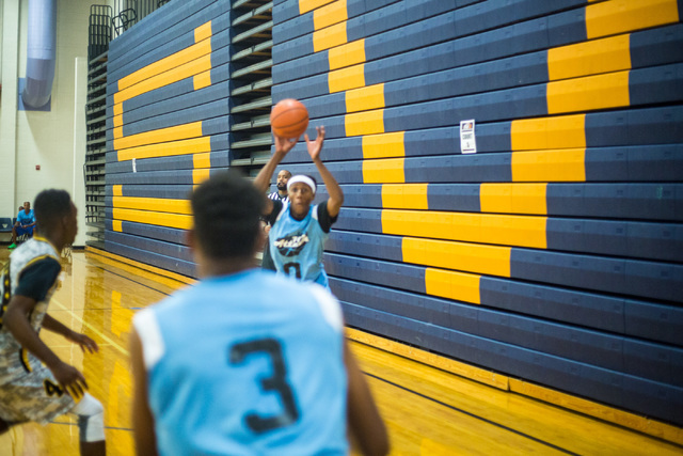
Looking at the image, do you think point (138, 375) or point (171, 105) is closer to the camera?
point (138, 375)

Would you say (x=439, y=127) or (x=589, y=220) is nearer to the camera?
(x=589, y=220)

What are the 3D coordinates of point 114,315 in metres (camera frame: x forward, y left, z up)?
(7.87, 2.74, -1.06)

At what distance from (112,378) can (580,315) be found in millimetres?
3597

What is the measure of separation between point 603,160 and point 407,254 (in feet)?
6.75

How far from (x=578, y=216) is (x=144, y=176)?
9477 mm

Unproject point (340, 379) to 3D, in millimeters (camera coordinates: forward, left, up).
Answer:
(1237, 1, -287)

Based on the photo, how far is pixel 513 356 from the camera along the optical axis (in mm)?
4832

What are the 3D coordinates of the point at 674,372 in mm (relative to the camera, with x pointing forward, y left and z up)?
(3875, -1980, -855)

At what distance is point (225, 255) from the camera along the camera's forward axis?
50.1 inches

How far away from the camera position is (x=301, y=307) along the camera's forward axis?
1.23 metres

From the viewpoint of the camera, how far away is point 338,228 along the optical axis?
264 inches

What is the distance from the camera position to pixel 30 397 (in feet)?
8.70

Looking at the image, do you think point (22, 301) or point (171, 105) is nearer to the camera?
point (22, 301)

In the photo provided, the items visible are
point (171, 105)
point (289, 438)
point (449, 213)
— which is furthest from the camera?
point (171, 105)

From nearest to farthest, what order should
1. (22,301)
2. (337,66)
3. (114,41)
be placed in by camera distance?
1. (22,301)
2. (337,66)
3. (114,41)

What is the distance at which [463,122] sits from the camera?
17.2 feet

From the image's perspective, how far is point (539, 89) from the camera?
4641 mm

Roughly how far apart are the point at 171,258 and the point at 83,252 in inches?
242

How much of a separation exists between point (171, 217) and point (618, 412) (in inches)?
329

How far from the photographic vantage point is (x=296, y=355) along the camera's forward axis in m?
1.18

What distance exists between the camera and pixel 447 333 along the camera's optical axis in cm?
541

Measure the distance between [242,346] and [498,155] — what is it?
4111 mm
